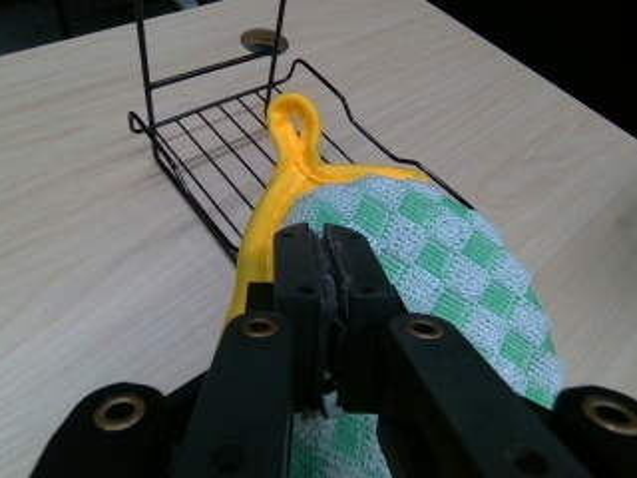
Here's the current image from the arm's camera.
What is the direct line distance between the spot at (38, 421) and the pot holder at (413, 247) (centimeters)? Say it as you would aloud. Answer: Twenty centimetres
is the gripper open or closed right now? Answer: it looks closed, with its fingers together.
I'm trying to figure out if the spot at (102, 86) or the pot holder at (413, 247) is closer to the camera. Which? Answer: The pot holder at (413, 247)
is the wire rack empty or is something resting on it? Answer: something made of cloth is resting partly on it.
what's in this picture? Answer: a black gripper in front of a green and white checkered cloth item with yellow trim, which is lying partly over a black wire rack on a light wooden table.
